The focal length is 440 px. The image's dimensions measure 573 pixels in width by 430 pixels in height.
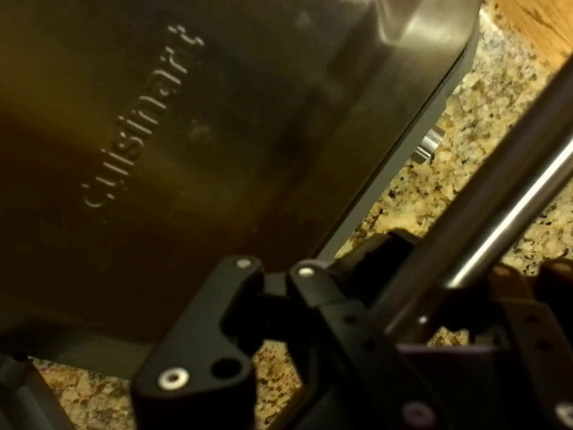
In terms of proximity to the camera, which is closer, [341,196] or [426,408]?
[426,408]

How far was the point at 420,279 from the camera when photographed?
0.12 metres

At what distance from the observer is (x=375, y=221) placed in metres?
0.38

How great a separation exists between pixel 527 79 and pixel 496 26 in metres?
0.05

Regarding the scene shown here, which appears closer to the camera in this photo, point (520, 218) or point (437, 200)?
point (520, 218)

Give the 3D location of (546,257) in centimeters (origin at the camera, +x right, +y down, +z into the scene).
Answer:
(24.9, 4.0, 40.7)

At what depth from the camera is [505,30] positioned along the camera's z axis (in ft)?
1.08

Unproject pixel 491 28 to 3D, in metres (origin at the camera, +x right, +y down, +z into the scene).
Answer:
(0.156, -0.142, 0.326)

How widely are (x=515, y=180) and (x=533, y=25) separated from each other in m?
1.34

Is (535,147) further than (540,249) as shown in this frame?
No

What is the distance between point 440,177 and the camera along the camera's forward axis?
0.37 meters

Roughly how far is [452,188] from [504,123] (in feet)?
0.22

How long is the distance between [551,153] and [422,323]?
58 mm

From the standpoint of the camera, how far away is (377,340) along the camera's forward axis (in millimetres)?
89

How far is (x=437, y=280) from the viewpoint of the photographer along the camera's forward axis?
122 millimetres

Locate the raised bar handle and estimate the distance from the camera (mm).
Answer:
[517, 179], 113 mm

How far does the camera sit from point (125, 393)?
429mm

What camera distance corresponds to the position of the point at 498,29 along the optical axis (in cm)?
32.7
